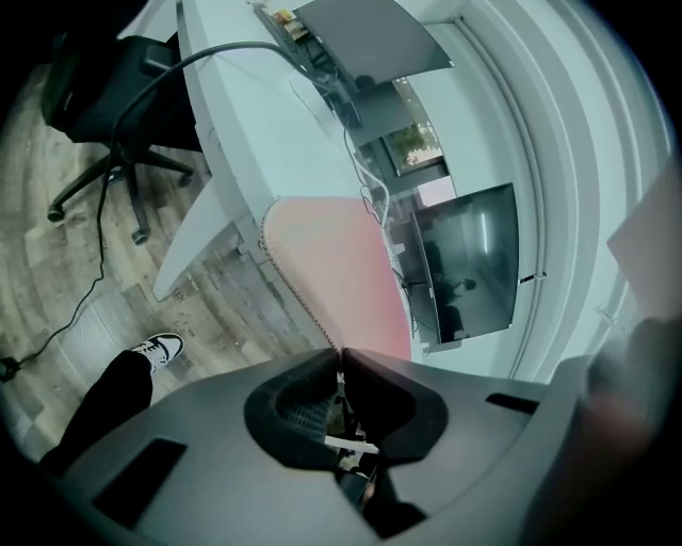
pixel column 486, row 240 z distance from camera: 42.8 cm
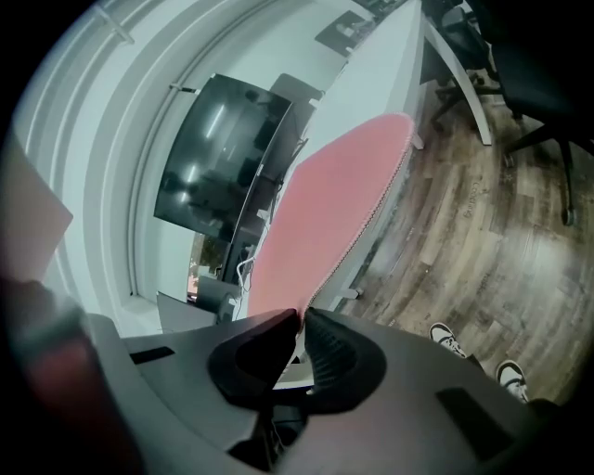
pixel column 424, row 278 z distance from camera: 58.2 cm
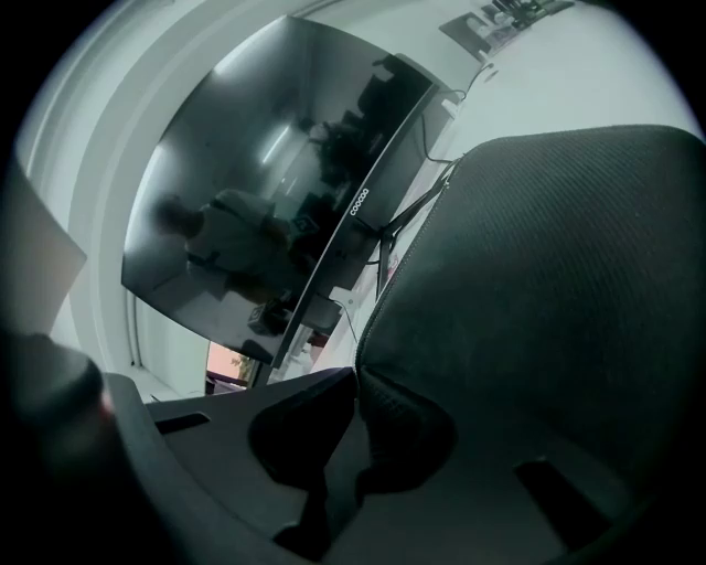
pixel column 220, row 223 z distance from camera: 18.6 cm
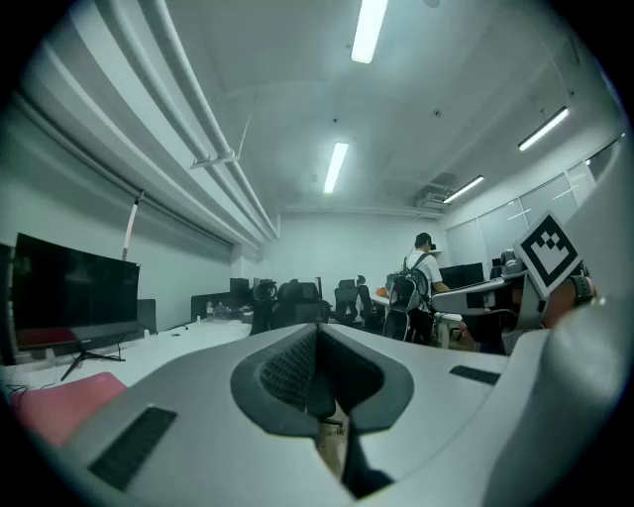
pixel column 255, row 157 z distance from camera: 218.0 cm
